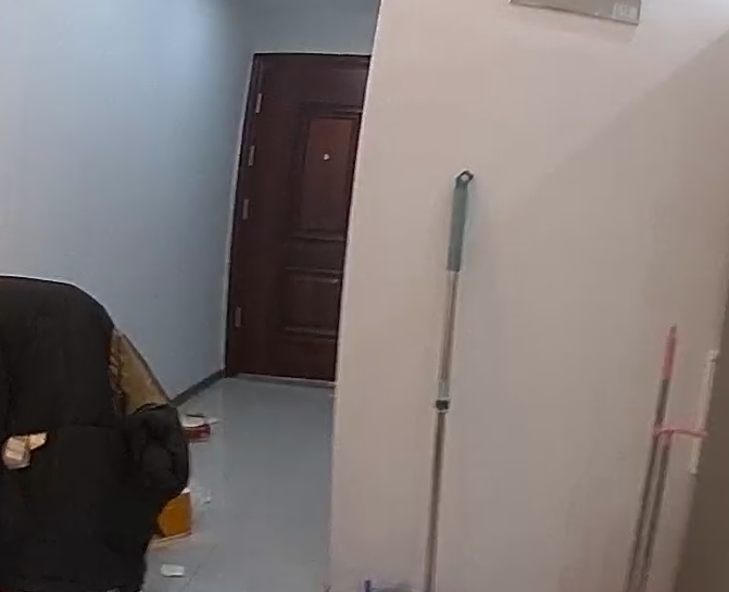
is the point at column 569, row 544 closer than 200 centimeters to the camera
yes
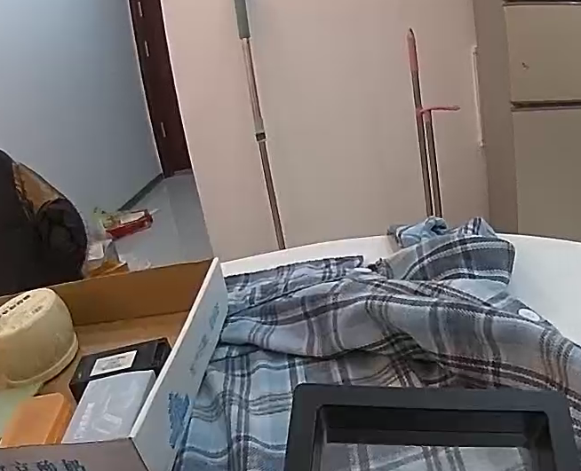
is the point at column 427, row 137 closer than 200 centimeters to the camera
yes
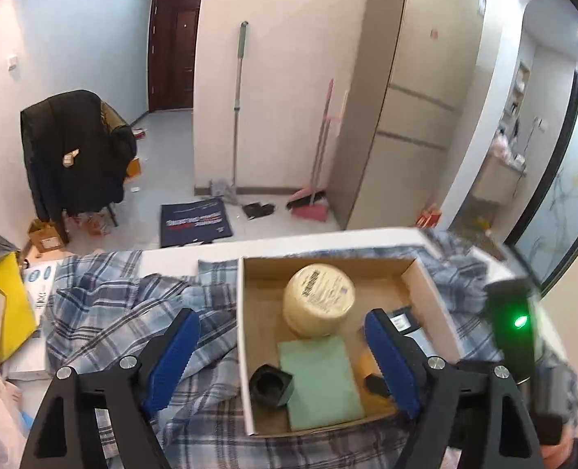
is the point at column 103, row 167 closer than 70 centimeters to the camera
no
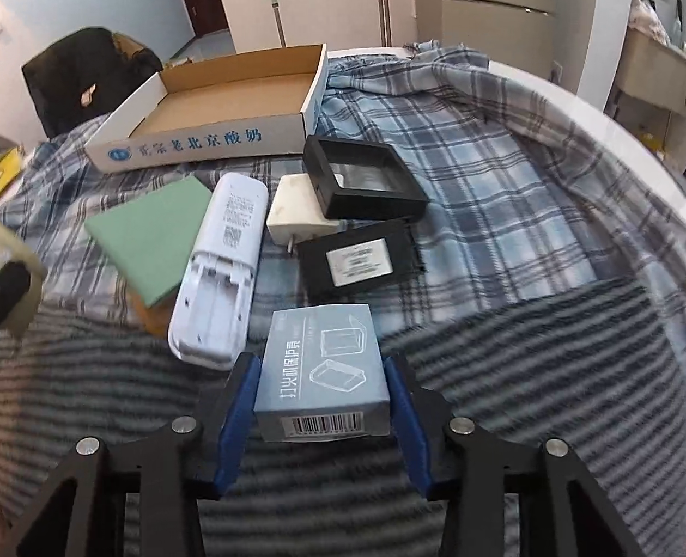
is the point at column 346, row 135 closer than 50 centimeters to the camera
yes
